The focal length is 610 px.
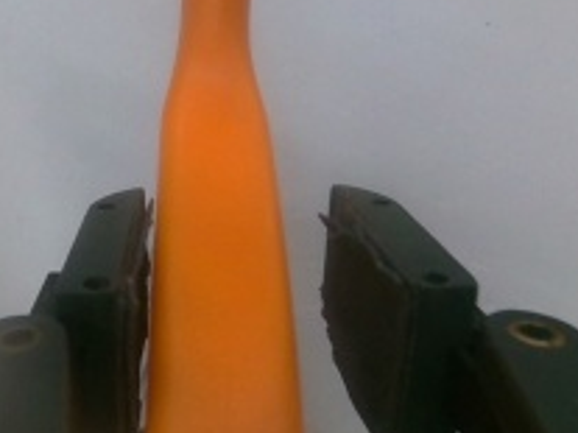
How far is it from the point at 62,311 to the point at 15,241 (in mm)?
111

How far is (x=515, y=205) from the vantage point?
203mm

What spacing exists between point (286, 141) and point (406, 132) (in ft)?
0.136

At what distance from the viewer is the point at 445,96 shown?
22.7cm

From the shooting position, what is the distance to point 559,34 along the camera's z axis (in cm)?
25.6

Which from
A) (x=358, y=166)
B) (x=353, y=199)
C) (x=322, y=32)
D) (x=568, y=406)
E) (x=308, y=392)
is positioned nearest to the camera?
(x=568, y=406)

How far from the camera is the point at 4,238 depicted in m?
0.167

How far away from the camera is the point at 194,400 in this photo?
73 mm

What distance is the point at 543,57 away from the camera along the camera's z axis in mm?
247

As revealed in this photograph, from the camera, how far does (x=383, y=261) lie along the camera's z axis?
0.082 m

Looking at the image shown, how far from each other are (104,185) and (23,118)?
0.135ft

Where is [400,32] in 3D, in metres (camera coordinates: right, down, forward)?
(0.042, -0.072, 0.245)

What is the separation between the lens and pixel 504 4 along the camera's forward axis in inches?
10.38

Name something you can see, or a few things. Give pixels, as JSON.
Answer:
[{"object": "brush handle", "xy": [221, 146]}]

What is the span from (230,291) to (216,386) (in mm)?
12

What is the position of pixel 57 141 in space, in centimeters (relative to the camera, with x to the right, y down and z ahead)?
(-7.6, -2.5, 19.0)

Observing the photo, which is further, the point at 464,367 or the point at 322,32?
the point at 322,32

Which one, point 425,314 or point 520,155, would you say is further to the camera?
point 520,155
